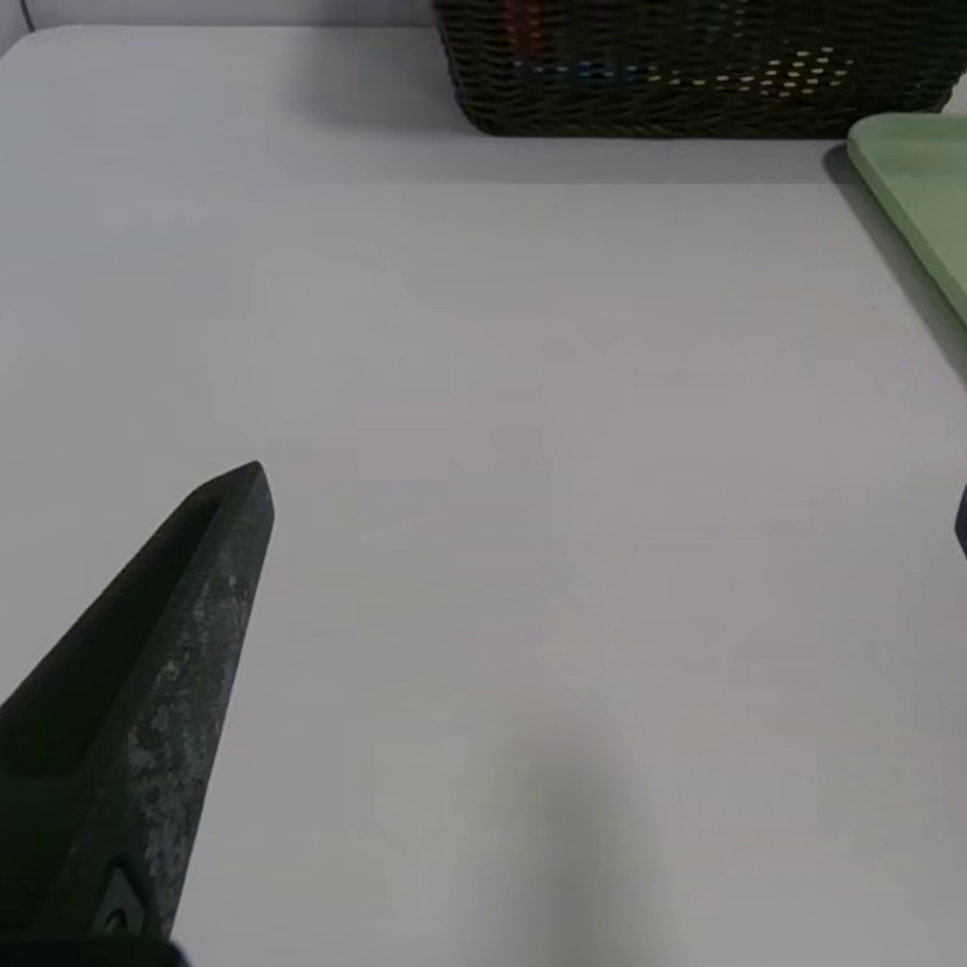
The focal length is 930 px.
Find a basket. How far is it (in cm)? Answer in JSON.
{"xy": [571, 66], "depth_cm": 40.9}
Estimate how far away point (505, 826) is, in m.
0.19
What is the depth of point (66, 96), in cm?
46.2
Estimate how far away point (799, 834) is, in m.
0.19
